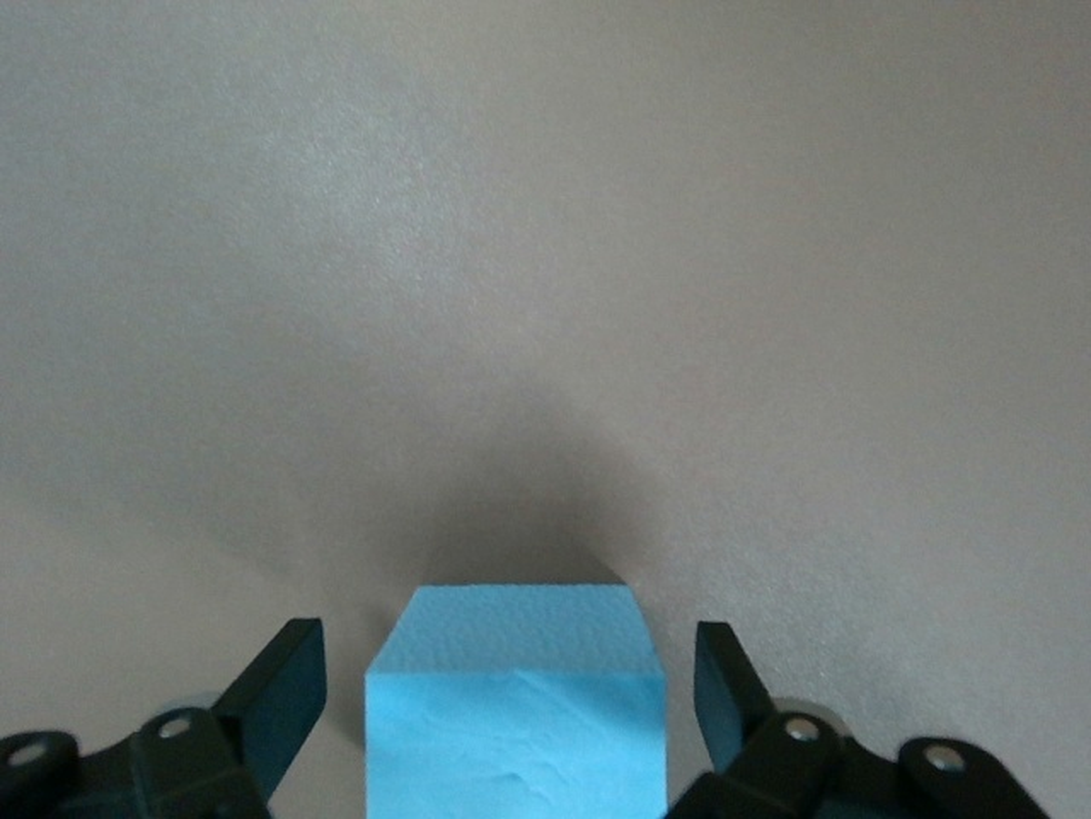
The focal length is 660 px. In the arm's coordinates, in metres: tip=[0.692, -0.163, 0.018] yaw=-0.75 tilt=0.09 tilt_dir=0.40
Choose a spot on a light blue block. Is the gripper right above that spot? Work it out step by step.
Light blue block: at (517, 700)
Spot straight below the gripper: (509, 666)
Error right in the image: about 0.003 m
Error up in the image: about 0.007 m (measured parallel to the ground, though from here the point appears below the landing spot)
Image right, in the arm's axes = (cos(yaw), sin(yaw)) = (cos(-0.75), sin(-0.75)) = (0.732, -0.682)
Image up, in the arm's axes = (-sin(yaw), cos(yaw)) = (0.682, 0.732)
Move = error right * image right + error up * image up = 0.003 * (0.732, -0.682) + 0.007 * (0.682, 0.732) = (0.007, 0.003) m
New position = tip + move = (0.692, -0.163) + (0.007, 0.003) = (0.699, -0.160) m
Length of the move = sqrt(0.007^2 + 0.003^2) = 0.008 m
Lined up (within 0.02 m)? 0.008 < 0.02, so yes
